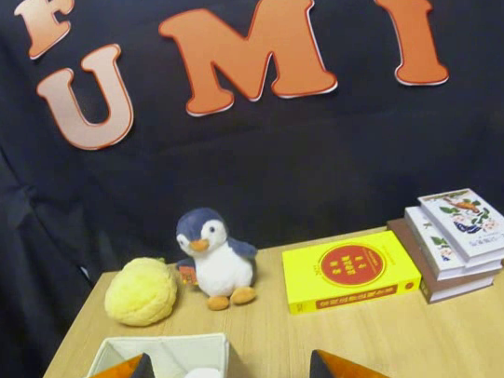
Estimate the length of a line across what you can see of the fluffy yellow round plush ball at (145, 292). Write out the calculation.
True size ~ 14.2 cm
Opposite edges: (109, 285), (176, 299)
Size in the image = sqrt((176 - 109)**2 + (299 - 285)**2) = 68 px
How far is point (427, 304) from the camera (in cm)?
47.0
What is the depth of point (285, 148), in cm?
71.8
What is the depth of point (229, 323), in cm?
57.5
